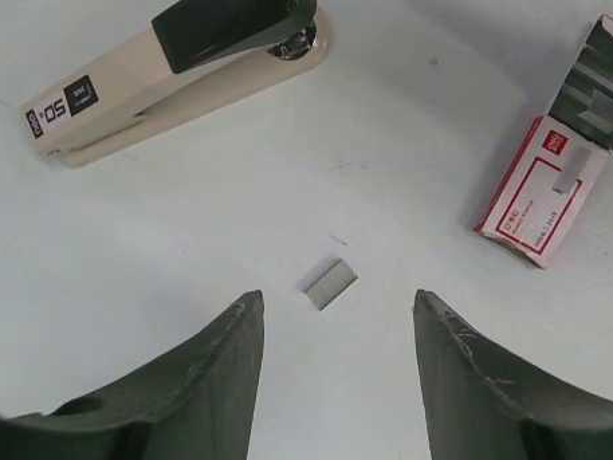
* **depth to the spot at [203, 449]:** 0.086 m.
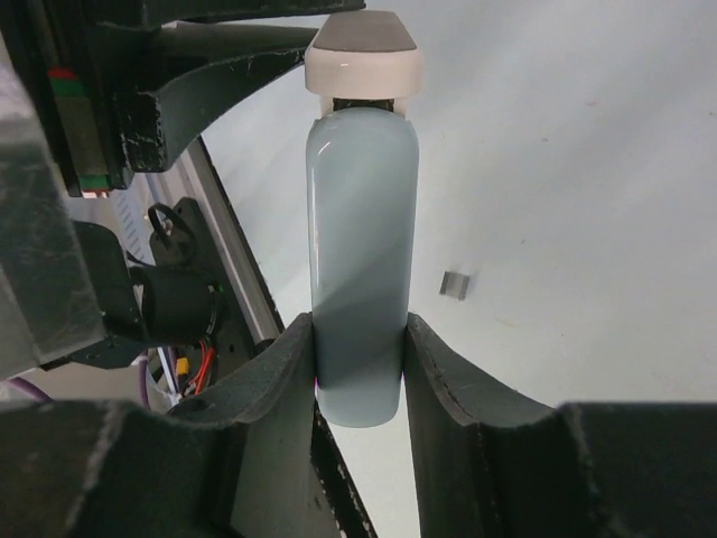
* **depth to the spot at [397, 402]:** 0.138 m.
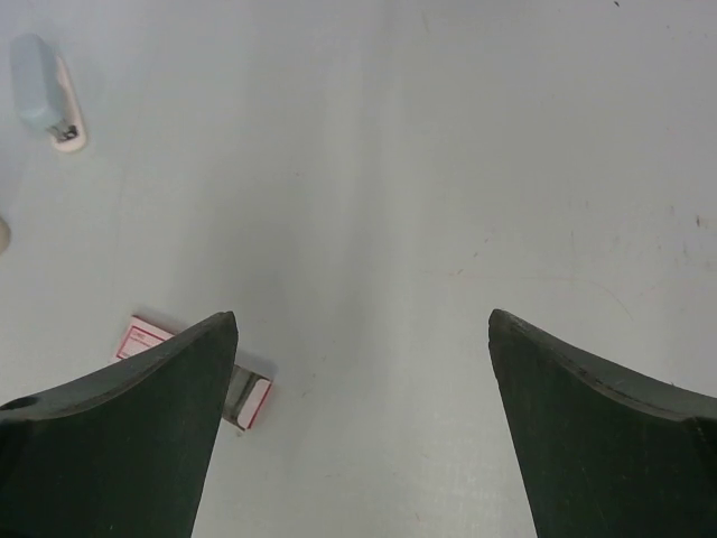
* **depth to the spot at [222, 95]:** 0.404 m.
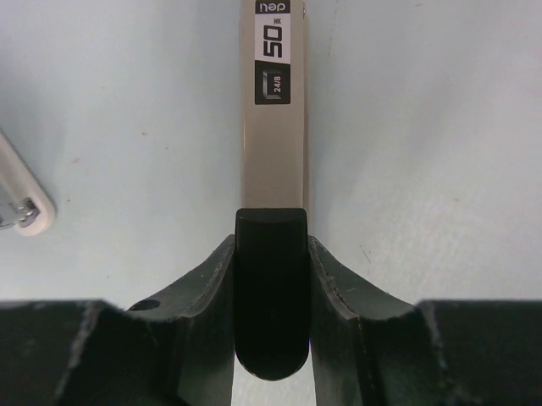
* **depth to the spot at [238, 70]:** 0.178 m.
